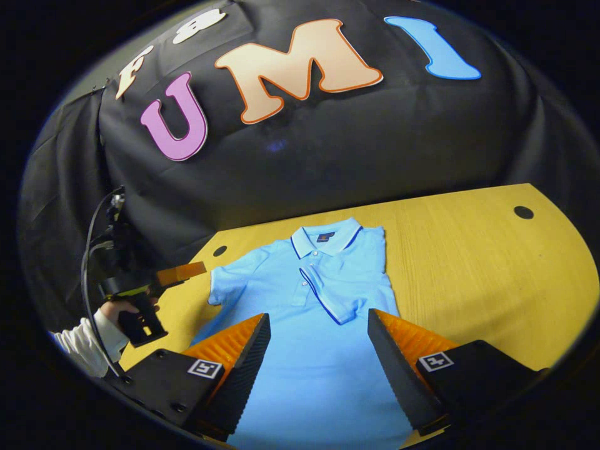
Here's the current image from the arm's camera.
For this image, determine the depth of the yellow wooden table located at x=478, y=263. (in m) Looks like 0.212 m.
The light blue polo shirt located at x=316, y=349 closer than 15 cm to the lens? nope
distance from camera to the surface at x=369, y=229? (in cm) I'd estimate 41.1 cm.
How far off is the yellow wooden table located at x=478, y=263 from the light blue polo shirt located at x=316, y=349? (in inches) It comes to 11.1 in.
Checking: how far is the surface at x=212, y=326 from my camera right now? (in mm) It's 315 mm away.
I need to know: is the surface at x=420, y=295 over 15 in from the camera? nope
